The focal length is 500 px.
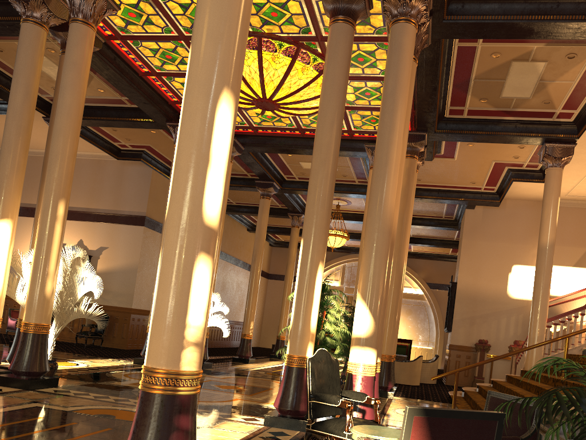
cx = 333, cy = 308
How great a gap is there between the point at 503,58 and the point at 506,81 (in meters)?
0.72

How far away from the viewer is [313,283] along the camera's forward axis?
641cm

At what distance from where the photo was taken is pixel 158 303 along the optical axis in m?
3.04

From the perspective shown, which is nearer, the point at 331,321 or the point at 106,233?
the point at 331,321

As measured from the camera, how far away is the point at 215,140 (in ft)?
10.1

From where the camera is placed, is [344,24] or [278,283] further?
[278,283]

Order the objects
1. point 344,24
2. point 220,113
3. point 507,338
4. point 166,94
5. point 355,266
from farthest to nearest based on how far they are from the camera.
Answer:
point 355,266
point 507,338
point 166,94
point 344,24
point 220,113

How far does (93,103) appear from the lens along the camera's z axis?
12.3 m

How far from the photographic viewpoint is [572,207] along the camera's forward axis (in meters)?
15.9

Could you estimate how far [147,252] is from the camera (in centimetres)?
1648

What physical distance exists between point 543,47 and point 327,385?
680 cm

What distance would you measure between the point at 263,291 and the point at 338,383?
24182 millimetres

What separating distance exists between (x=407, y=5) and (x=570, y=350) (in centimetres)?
768

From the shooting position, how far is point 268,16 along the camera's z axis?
8.01m

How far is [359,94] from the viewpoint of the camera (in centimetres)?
1025

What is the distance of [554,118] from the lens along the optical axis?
33.8ft

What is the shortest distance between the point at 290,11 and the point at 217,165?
19.8 ft

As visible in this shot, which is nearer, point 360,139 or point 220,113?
point 220,113

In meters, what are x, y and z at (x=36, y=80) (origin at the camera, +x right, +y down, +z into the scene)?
(-4.52, -3.45, 7.52)

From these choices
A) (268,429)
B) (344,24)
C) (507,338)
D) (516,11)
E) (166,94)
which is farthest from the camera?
(507,338)

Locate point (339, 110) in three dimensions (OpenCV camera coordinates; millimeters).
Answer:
(54, -2608, 6546)

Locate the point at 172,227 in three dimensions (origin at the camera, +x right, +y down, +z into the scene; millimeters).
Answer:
(-984, -499, 3044)

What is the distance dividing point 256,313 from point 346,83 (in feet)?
72.7
